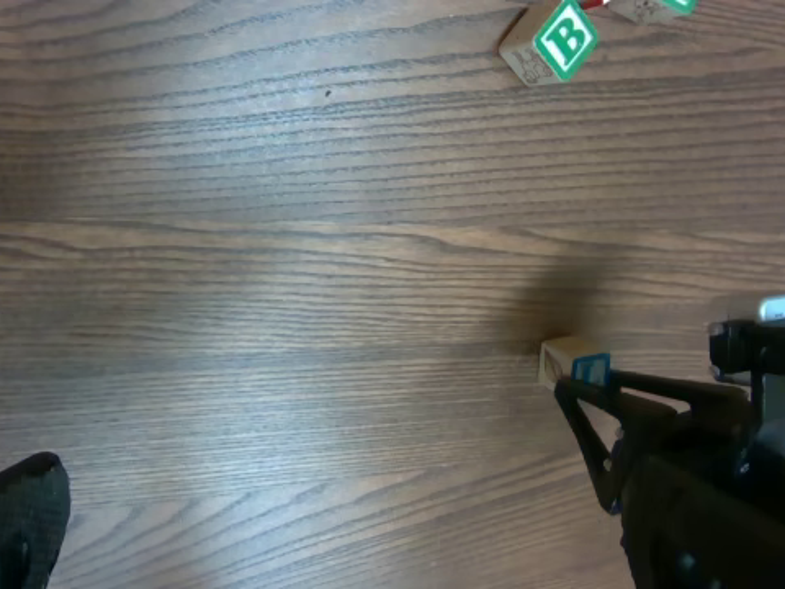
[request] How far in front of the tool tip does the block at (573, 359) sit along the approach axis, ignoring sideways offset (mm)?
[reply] 211 mm in the pointing direction.
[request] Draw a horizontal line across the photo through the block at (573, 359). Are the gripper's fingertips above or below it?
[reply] In the photo, the gripper's fingertips are below the block at (573, 359).
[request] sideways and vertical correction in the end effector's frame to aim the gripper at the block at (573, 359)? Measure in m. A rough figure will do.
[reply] You'd move 0.15 m to the right and 0.11 m down.
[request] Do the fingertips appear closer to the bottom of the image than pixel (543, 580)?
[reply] No.
